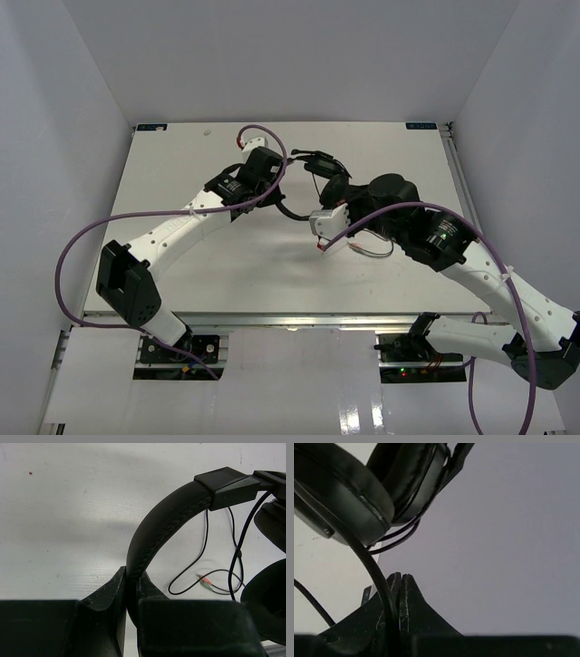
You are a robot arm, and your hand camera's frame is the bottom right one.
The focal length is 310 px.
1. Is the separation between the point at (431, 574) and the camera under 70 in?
Yes
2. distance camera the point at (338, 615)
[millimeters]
695 mm, roughly.
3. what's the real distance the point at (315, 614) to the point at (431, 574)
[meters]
Roughly 0.273 m.
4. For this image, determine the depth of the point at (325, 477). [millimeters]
I'd estimate 185 mm.
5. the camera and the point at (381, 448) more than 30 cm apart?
No
